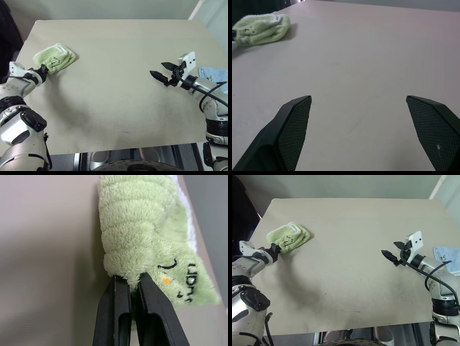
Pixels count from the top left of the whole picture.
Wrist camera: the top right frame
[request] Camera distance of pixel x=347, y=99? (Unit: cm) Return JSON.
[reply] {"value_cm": 21.2}
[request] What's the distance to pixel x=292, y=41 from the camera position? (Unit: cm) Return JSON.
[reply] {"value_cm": 37.9}
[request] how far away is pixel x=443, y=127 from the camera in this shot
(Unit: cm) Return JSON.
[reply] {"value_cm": 6.5}
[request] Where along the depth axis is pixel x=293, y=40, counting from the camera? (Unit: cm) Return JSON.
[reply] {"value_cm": 38.8}
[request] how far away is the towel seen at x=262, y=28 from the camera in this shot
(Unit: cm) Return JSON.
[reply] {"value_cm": 38.6}
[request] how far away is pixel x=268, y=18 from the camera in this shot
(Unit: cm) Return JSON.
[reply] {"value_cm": 41.5}
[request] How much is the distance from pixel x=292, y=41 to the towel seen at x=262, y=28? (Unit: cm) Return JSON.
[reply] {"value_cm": 9.5}
